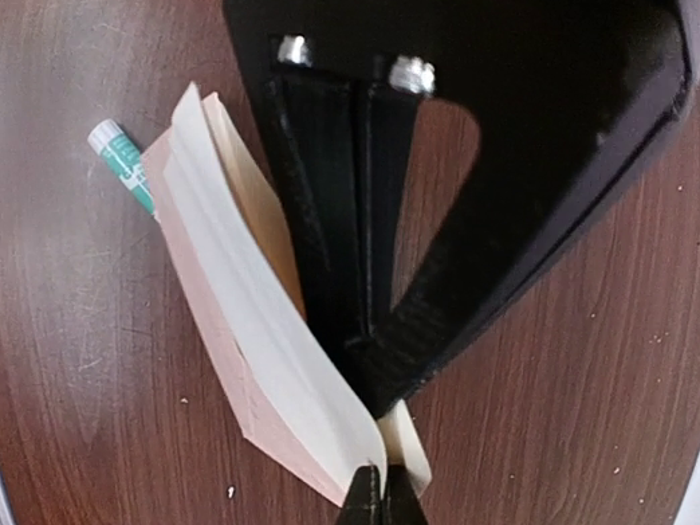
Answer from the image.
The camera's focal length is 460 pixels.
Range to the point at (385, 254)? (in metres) Approximately 0.09 m
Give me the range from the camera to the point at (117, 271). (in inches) Approximately 10 in
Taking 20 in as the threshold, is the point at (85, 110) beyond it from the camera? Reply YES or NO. NO
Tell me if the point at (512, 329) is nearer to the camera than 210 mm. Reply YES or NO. NO
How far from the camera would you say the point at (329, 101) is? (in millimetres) Approximately 72 mm
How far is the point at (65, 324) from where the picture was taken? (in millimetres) Approximately 248 mm
